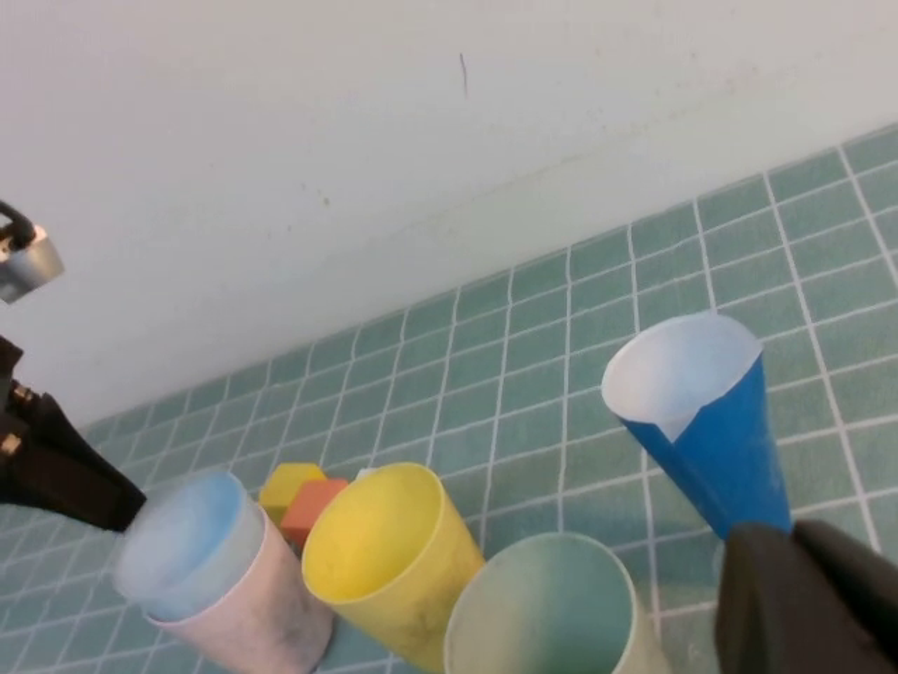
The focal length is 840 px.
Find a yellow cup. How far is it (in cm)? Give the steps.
Position in the image: (390, 555)
Endpoints: (358, 627), (447, 496)
Apparent span = sqrt((447 - 358)**2 + (627 - 496)**2) = 158 px
Actual span ~ 7.5 cm
Distance = focal length * actual span / apparent span = 840 * 7.5 / 158 = 39.9 cm
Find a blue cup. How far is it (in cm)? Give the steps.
Position in the image: (684, 385)
Endpoints: (673, 319), (707, 521)
Apparent span = sqrt((707 - 673)**2 + (521 - 319)**2) = 205 px
Actual span ~ 8.2 cm
Distance = focal length * actual span / apparent span = 840 * 8.2 / 205 = 33.6 cm
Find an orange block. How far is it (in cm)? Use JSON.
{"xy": [316, 492], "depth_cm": 53.3}
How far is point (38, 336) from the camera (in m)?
0.762
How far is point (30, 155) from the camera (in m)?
0.636
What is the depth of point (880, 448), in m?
0.387
